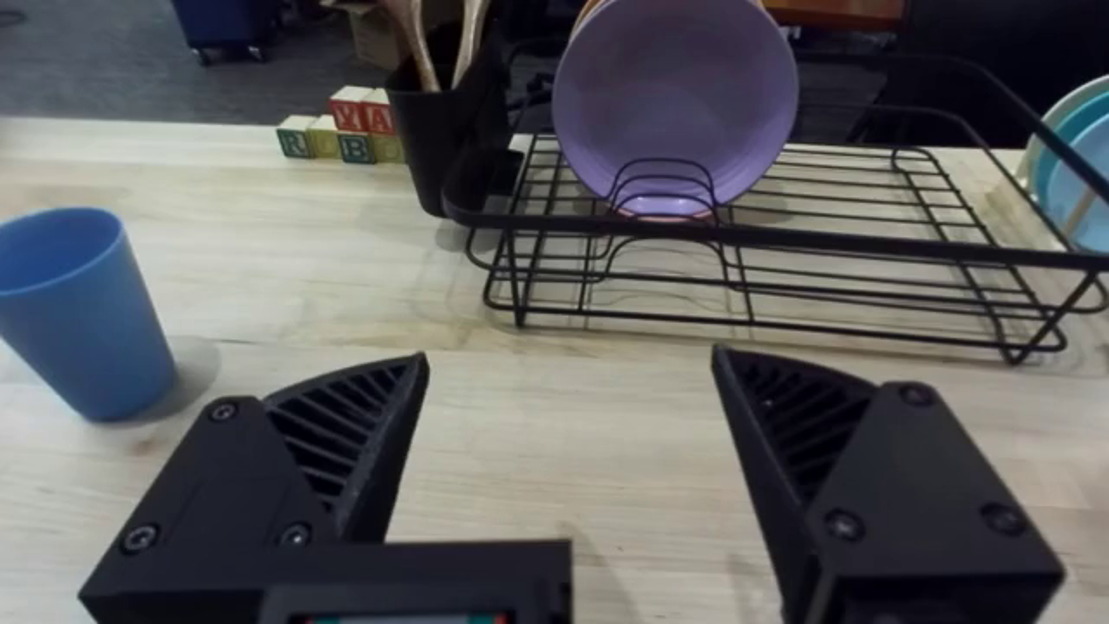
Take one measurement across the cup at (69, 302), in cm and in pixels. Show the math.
Real span ~ 12.1 cm
Opposite edges: (35, 214), (117, 422)
Span in pixels = sqrt((117 - 35)**2 + (422 - 214)**2) = 224 px
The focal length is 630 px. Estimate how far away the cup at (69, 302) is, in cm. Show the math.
Depth = focal length * real span / span in pixels = 630 * 12.1 / 224 = 34.0 cm
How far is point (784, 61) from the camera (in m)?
0.436
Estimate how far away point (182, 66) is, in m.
3.347
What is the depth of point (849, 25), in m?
1.341
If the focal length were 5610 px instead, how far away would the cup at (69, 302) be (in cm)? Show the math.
Depth = focal length * real span / span in pixels = 5610 * 12.1 / 224 = 303.0 cm
